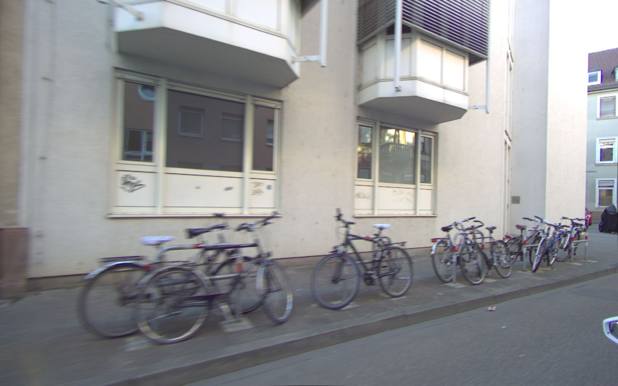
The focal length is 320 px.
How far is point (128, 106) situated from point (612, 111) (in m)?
39.1

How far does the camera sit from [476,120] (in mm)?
9289

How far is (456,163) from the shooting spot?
881cm

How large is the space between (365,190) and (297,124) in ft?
7.28

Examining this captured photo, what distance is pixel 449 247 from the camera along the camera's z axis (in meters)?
5.67

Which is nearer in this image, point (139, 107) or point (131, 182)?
point (131, 182)

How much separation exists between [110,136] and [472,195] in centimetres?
894

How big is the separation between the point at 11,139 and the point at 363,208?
6.02 metres

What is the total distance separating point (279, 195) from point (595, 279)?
6.66 meters

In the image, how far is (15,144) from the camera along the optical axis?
406 cm

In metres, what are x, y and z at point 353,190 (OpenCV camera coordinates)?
(0.93, -0.10, 7.06)

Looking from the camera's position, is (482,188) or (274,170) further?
(482,188)

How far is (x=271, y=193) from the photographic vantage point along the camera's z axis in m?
6.06

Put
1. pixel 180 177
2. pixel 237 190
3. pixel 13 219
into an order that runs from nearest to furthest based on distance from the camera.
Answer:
1. pixel 13 219
2. pixel 180 177
3. pixel 237 190

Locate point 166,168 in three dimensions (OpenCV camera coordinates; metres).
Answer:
(-2.32, -0.42, 5.07)

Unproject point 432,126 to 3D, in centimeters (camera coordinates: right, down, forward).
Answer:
(315, -172, 825)

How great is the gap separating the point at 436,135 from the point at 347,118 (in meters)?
2.98

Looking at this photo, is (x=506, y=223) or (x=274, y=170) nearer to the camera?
(x=274, y=170)

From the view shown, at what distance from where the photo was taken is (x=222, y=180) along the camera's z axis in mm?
5564

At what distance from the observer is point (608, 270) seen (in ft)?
24.1

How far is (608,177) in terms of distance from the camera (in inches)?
1160

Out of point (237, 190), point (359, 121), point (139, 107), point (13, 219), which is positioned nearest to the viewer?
point (13, 219)

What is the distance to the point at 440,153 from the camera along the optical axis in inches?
332
